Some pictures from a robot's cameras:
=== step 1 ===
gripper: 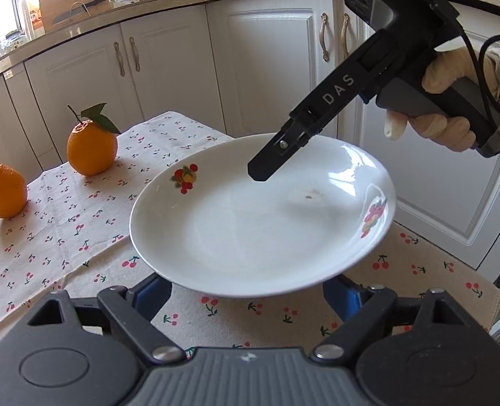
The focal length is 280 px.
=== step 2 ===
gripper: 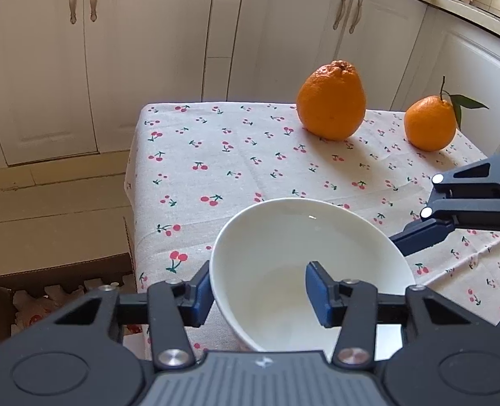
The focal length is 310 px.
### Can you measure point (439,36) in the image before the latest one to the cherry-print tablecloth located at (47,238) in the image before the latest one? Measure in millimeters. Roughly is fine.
Around 430 mm.

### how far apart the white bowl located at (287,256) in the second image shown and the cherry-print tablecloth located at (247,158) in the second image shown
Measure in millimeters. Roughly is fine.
About 142 mm, straight-line.

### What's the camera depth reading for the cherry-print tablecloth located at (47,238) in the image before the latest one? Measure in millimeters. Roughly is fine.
It's about 269 mm away.

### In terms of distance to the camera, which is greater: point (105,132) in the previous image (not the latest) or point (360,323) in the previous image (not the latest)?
Point (105,132) in the previous image (not the latest), I'd say.

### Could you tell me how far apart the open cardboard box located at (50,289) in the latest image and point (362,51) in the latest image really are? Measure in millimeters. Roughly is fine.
That's roughly 1181 mm.

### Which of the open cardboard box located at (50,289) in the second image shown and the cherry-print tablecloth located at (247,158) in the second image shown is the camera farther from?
The open cardboard box, by depth.

